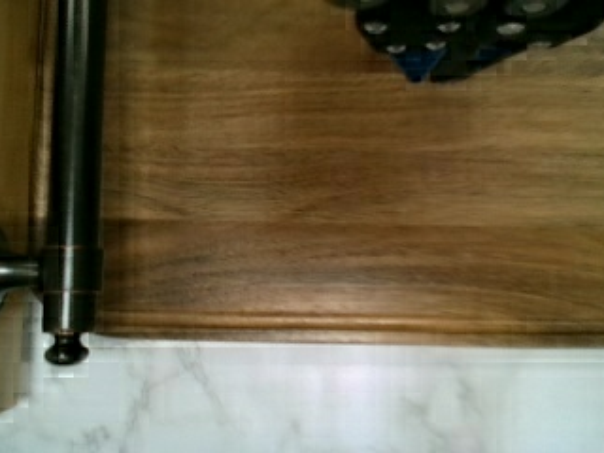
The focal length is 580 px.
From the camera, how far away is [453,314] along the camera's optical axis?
311 millimetres

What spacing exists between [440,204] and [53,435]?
9.67 inches

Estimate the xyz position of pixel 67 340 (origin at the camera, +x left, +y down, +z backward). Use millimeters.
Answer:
(97, 47, -246)

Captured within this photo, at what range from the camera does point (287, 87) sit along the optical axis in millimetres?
329

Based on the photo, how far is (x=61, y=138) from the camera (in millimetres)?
254

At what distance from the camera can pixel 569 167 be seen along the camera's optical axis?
318 millimetres

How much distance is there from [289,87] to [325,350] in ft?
0.486

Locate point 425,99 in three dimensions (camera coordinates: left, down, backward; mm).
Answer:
(-70, -72, -325)

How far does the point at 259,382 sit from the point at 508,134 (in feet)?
0.638

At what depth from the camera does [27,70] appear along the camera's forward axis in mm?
316

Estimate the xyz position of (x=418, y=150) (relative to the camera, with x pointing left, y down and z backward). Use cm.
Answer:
(-6.5, -4.3, -32.2)

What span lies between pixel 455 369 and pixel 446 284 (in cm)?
4.8

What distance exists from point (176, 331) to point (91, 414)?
0.217 feet

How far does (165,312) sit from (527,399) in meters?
0.202

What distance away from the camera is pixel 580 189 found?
31.7cm

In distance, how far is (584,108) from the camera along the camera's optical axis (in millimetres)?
322

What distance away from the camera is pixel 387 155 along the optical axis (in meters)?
0.322

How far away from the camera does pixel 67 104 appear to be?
25.6cm
